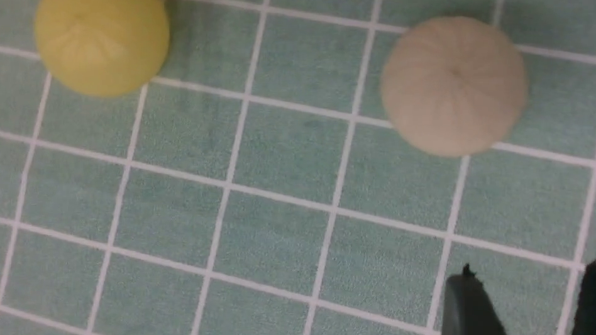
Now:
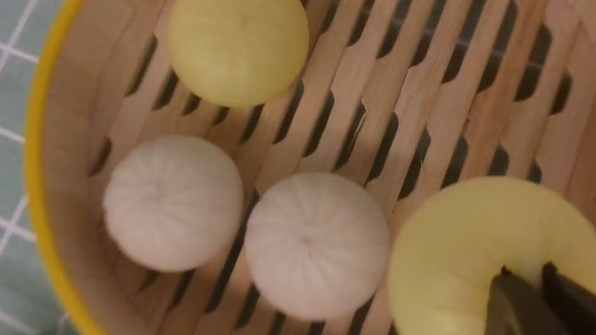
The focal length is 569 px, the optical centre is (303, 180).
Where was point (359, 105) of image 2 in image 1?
out of view
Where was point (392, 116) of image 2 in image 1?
out of view
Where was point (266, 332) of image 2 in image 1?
out of view
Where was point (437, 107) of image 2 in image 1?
out of view
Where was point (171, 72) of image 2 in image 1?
out of view
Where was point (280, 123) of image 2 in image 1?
out of view
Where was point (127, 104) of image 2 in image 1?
out of view
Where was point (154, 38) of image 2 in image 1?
out of view
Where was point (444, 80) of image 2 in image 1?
out of view
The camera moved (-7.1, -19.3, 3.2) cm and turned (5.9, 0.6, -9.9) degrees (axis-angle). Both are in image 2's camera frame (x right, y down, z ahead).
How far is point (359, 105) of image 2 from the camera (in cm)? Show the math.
Match in image 1: out of view, so can't triangulate
Depth ≈ 23.3 cm
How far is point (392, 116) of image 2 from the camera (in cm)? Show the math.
Match in image 1: out of view, so can't triangulate
Depth ≈ 23.0 cm
